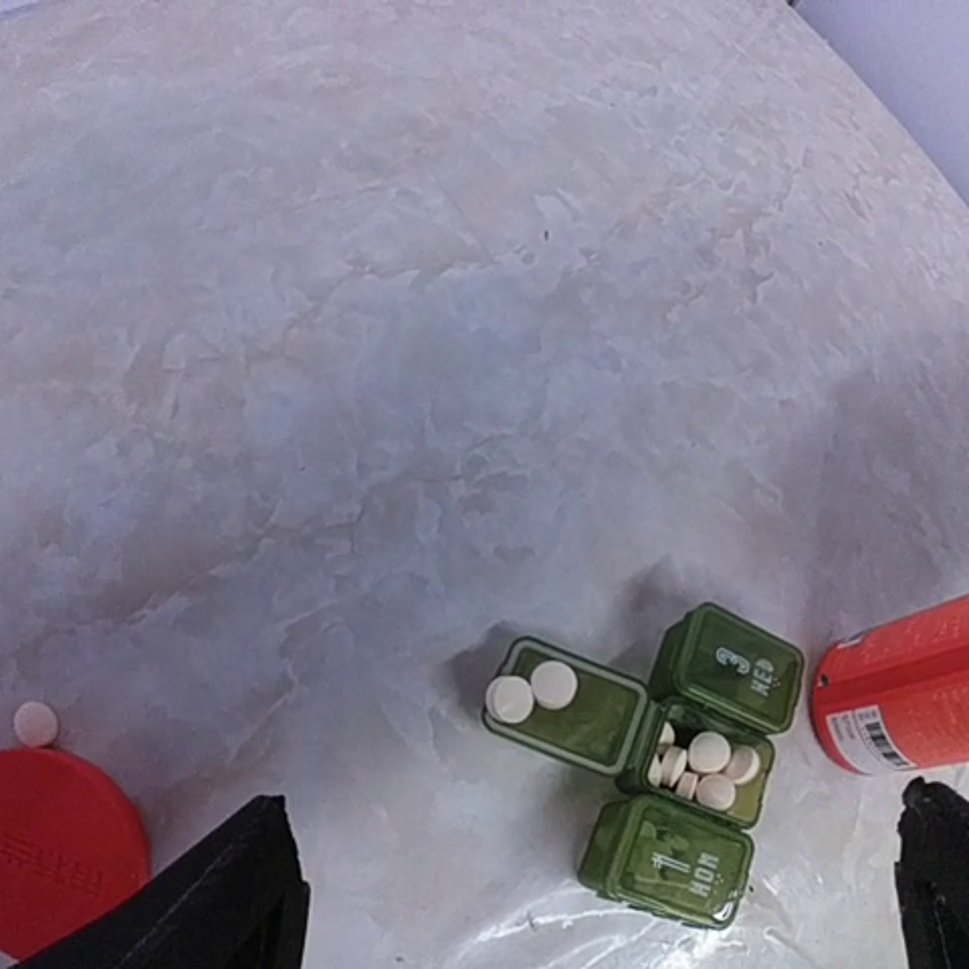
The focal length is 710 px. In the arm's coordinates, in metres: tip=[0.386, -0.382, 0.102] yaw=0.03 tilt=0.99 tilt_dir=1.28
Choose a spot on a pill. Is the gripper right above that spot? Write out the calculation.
Pill: pixel (554, 681)
Going straight down, the gripper lands at: (445, 825)
Gap right in the picture ≈ 0.024 m
Gap up in the picture ≈ 0.038 m
Picture right, in the arm's axes = (cos(yaw), sin(yaw)) = (cos(0.03), sin(0.03)) = (1.000, 0.030)
Picture up, in the arm's axes = (-sin(yaw), cos(yaw)) = (-0.030, 1.000)
Move = gap right * picture right + gap up * picture up = 0.024 * (1.000, 0.030) + 0.038 * (-0.030, 1.000) = (0.023, 0.039) m
Target = tip + move = (0.386, -0.382) + (0.023, 0.039) = (0.409, -0.343) m
Distance to move = sqrt(0.023^2 + 0.039^2) = 0.045 m
Lined up (within 0.02 m)? 0.045 >= 0.02, so no
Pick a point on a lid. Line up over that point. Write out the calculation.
Lid: pixel (43, 838)
Going straight down, the gripper lands at: (445, 825)
Gap right in the picture ≈ -0.098 m
Gap up in the picture ≈ -0.015 m
Picture right, in the arm's axes = (cos(yaw), sin(yaw)) = (cos(0.03), sin(0.03)) = (1.000, 0.030)
Picture up, in the arm's axes = (-sin(yaw), cos(yaw)) = (-0.030, 1.000)
Move = gap right * picture right + gap up * picture up = -0.098 * (1.000, 0.030) + (-0.015) * (-0.030, 1.000) = (-0.098, -0.018) m
Target = tip + move = (0.386, -0.382) + (-0.098, -0.018) = (0.288, -0.400) m
Distance to move = sqrt((-0.098)^2 + (-0.018)^2) = 0.100 m
Lined up to begin with (within 0.02 m)? 0.100 >= 0.02, so no
